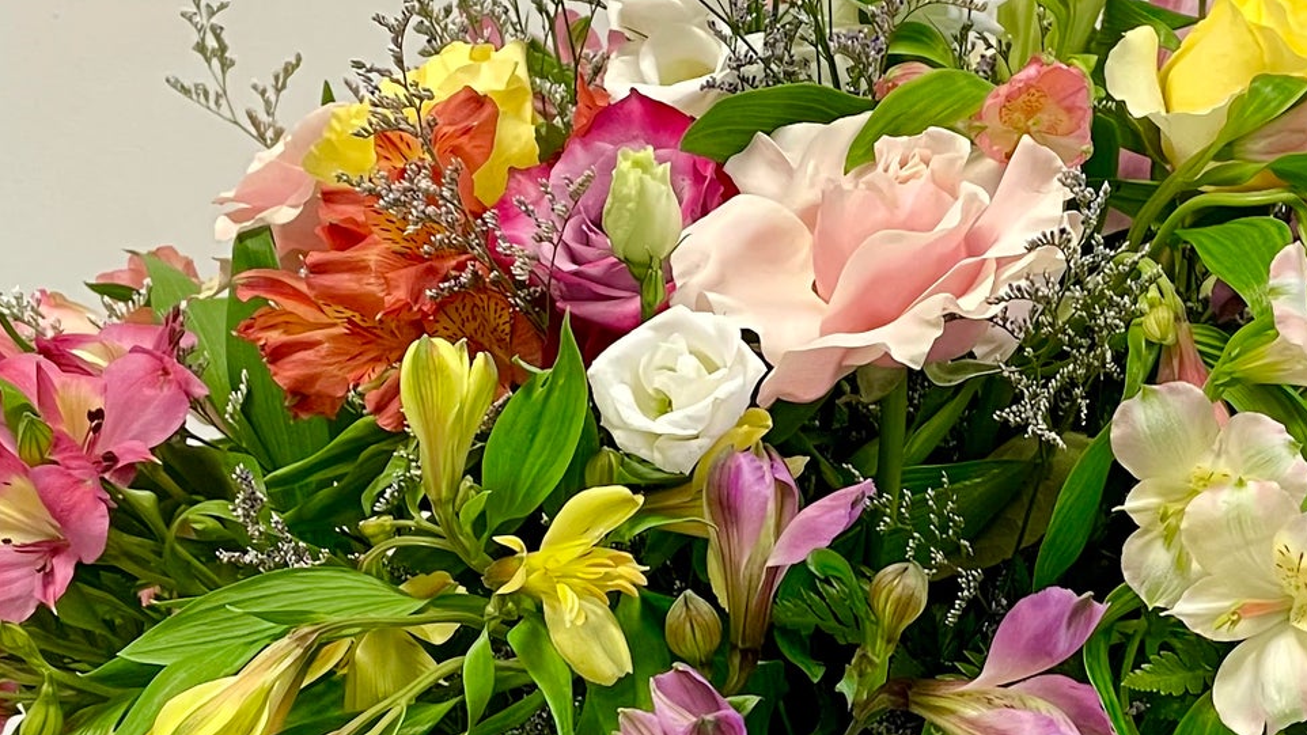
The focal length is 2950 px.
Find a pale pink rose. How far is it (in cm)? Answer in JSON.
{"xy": [871, 247], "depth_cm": 61.4}
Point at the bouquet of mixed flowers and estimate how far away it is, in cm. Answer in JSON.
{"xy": [803, 476], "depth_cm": 67.9}
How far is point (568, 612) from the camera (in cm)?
60.5
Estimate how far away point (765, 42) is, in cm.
68.0
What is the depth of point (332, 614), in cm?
59.8
